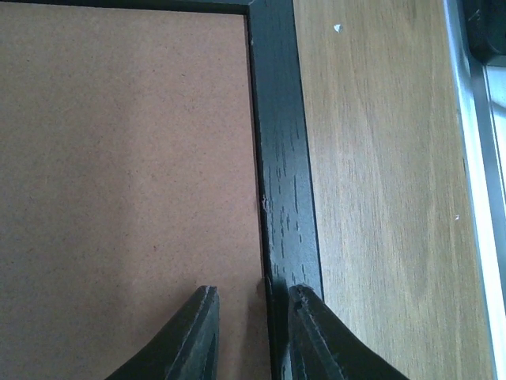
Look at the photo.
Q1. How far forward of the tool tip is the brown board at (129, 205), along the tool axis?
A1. 0.030 m

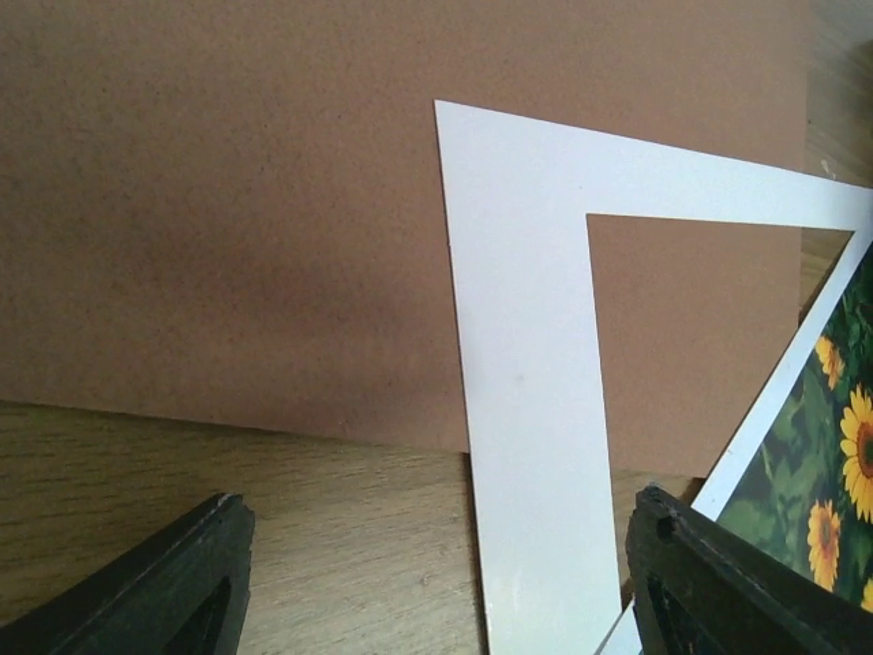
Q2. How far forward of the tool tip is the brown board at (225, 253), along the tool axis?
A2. 0.023 m

